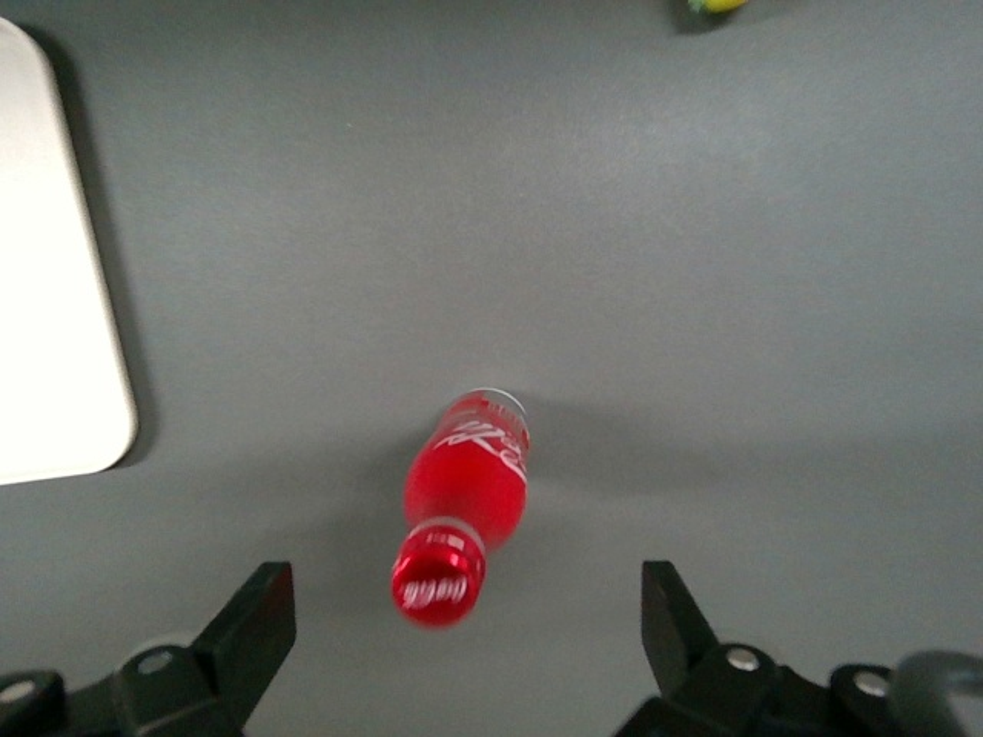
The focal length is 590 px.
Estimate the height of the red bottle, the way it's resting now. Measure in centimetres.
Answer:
18.9
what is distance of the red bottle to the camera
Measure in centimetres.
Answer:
20.1
